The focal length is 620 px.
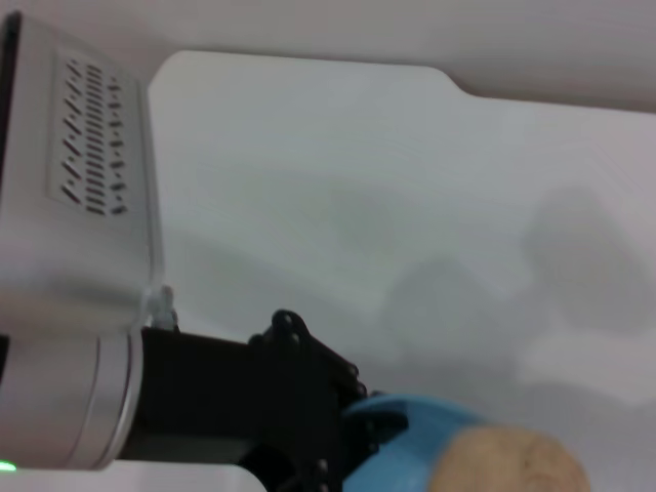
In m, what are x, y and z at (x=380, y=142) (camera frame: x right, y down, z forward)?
(0.038, -0.086, 0.508)

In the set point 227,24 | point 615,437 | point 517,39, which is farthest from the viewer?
point 227,24

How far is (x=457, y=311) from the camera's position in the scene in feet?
1.330

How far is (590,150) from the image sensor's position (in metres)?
0.406

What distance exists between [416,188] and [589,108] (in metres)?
0.129

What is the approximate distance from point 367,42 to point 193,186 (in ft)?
0.724

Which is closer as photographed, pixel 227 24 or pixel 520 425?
pixel 520 425

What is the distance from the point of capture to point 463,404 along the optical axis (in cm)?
37.6

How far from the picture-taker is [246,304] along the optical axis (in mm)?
507

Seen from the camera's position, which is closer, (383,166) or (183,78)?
(383,166)

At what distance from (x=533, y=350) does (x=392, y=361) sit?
9.3cm

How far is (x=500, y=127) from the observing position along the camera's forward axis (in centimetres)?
45.1

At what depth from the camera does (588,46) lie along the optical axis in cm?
40.8

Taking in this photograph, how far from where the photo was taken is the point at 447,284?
417 mm

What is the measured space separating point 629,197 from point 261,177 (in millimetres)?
310

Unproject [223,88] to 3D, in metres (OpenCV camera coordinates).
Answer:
(-0.118, -0.169, 0.664)

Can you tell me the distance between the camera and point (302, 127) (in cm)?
56.8

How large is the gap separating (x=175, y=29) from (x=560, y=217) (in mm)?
485

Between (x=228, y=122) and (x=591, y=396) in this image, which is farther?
(x=228, y=122)

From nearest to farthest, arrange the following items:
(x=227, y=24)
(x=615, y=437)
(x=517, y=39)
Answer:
(x=615, y=437) → (x=517, y=39) → (x=227, y=24)

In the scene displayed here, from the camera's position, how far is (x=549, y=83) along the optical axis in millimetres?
463

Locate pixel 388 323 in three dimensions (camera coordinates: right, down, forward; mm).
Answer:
(37, 53, 429)

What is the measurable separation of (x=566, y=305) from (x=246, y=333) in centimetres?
24.4
